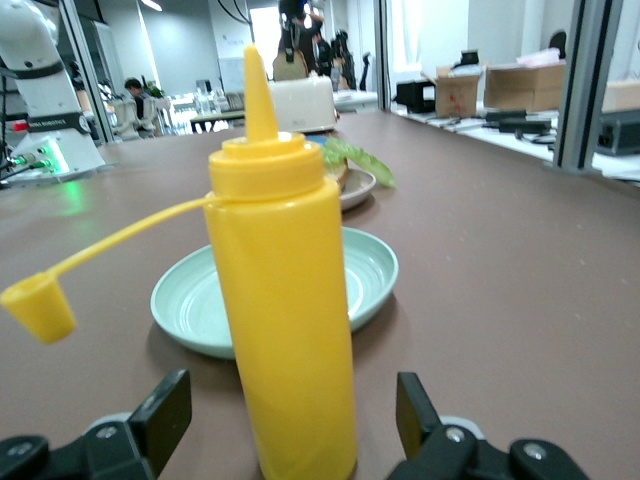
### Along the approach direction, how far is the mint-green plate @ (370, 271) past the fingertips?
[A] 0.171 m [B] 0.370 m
[A] 0.171 m

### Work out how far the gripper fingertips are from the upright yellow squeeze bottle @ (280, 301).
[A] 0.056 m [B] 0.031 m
[A] 0.056 m

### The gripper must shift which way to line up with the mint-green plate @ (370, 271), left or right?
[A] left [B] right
[B] right

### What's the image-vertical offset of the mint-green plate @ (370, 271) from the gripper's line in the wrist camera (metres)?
up by 0.015 m

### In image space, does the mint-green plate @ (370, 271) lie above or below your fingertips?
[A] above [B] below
[A] above

